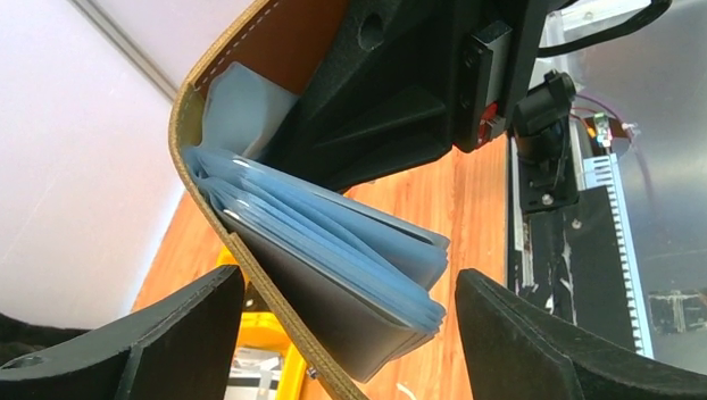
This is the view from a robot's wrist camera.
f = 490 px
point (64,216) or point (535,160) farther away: Point (64,216).
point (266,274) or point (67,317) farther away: Point (67,317).
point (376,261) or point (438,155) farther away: Point (438,155).
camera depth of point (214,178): 11.4 cm.
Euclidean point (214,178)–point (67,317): 88.2 cm.
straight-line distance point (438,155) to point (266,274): 9.2 cm.
